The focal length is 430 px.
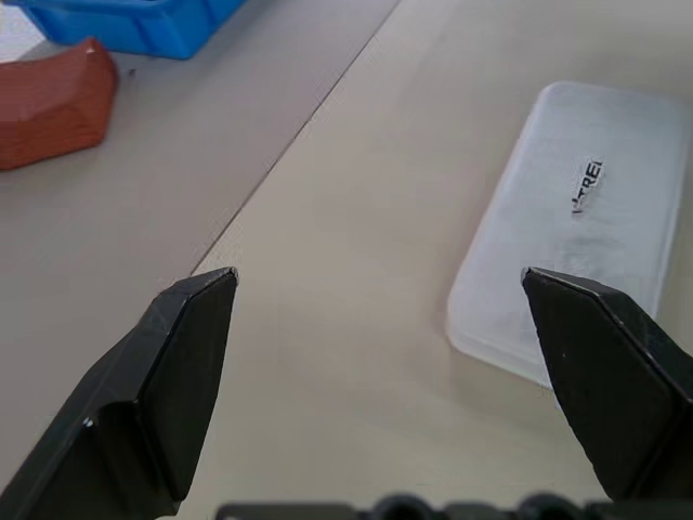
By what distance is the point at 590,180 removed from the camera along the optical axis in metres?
0.253

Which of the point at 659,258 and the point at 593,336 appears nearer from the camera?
the point at 593,336

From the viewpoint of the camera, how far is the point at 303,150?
0.318m

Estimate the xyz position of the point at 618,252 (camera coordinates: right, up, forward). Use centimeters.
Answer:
(14.5, 0.5, 22.5)

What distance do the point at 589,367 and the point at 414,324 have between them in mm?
149

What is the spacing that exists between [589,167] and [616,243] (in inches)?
2.24

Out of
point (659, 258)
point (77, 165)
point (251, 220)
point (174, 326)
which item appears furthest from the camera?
point (77, 165)

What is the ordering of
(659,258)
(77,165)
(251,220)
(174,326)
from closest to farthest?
(174,326) < (659,258) < (251,220) < (77,165)

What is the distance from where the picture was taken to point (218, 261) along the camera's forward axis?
0.905ft

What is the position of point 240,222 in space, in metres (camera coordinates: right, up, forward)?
(-0.071, 0.027, 0.291)

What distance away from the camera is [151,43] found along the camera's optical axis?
0.414 meters

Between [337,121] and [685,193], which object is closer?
[685,193]

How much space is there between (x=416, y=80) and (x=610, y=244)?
0.195m

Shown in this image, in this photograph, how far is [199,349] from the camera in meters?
0.077

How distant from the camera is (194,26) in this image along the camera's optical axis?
0.407 metres

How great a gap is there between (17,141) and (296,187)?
0.244 metres

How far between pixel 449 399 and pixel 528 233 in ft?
0.340

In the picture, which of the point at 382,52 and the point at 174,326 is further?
the point at 382,52

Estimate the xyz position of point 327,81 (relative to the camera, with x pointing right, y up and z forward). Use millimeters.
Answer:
(-15, 152, 360)

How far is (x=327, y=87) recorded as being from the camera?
35.7 centimetres

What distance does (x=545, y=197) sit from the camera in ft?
0.821

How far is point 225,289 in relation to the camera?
9.4 cm

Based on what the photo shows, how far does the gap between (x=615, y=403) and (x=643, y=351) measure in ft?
0.035
